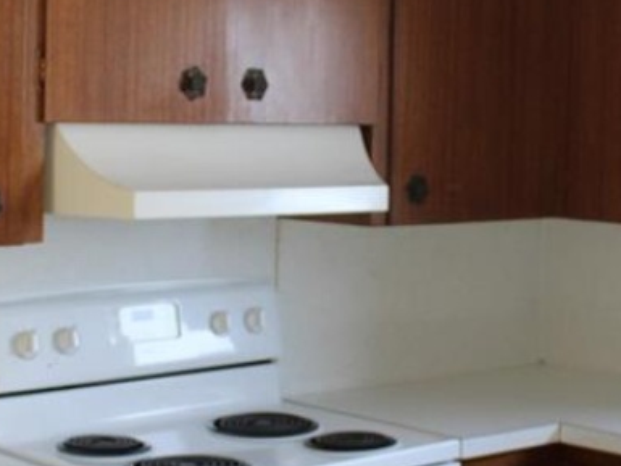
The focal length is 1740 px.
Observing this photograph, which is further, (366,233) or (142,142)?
(366,233)

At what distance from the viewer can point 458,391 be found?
12.8 ft

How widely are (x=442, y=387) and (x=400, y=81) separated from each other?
0.80m

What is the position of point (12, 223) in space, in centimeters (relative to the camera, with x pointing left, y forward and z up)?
(51, 298, 2)

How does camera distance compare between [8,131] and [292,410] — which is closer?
[8,131]

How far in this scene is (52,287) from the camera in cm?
337

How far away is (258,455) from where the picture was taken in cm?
321

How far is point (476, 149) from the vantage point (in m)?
3.64

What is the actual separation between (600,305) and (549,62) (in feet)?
2.27

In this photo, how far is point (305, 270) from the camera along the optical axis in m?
3.80

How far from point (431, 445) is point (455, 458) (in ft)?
0.25

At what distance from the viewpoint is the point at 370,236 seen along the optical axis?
3900 mm

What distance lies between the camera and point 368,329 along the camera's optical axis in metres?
3.92

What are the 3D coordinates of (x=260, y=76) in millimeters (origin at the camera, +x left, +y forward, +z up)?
(94, 3256, 293)

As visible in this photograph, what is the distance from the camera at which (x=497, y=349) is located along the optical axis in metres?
4.19

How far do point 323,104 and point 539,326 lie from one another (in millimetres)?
1171

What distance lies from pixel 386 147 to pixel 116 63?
0.66m

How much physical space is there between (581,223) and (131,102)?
153 centimetres

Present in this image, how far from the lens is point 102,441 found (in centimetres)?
325

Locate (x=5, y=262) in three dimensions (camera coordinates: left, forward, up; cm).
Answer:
(58, 330, -6)

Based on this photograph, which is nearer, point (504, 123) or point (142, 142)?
point (142, 142)
